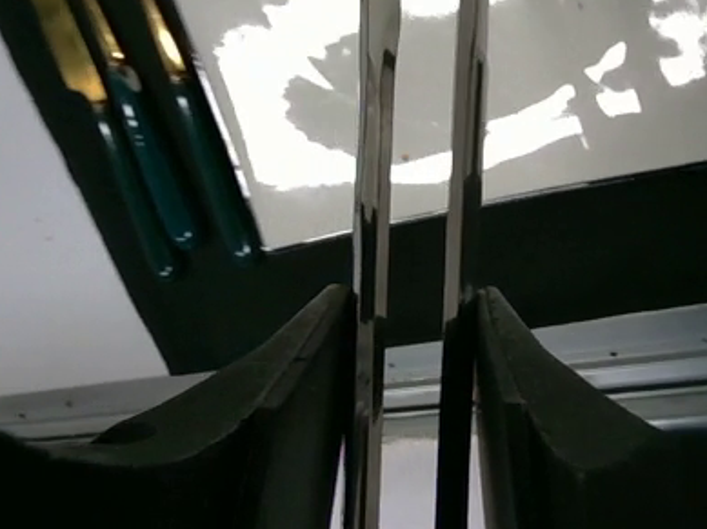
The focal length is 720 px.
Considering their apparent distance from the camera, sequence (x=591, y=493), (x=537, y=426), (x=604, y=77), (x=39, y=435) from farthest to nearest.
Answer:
1. (x=39, y=435)
2. (x=604, y=77)
3. (x=537, y=426)
4. (x=591, y=493)

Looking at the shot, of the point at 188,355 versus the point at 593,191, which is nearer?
the point at 593,191

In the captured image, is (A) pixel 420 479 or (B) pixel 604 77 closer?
(B) pixel 604 77

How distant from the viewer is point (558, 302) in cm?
26.9

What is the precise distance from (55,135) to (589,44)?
248 millimetres

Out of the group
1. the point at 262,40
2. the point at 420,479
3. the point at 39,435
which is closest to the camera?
the point at 262,40

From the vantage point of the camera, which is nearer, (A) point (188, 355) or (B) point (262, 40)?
(B) point (262, 40)

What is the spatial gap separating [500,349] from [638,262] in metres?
0.165

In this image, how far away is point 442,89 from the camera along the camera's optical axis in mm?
243

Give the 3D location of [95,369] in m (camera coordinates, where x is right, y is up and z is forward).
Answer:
(-0.140, -0.057, 0.413)

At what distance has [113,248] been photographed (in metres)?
0.362

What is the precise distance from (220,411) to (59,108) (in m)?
0.289

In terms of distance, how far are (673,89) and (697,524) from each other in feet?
0.693

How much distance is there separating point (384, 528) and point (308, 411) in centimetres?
27.3

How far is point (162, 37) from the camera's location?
11.35 inches

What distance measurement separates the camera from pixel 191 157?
31.0 cm

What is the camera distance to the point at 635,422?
0.079 metres

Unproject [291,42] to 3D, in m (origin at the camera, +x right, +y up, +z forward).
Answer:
(-0.022, 0.081, 0.260)

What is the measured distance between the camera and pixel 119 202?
13.64 inches

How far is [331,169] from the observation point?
277mm

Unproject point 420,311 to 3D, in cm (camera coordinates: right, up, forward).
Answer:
(2.8, -1.9, 29.7)

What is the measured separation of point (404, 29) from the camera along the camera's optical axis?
237mm

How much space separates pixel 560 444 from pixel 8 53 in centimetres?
34.0
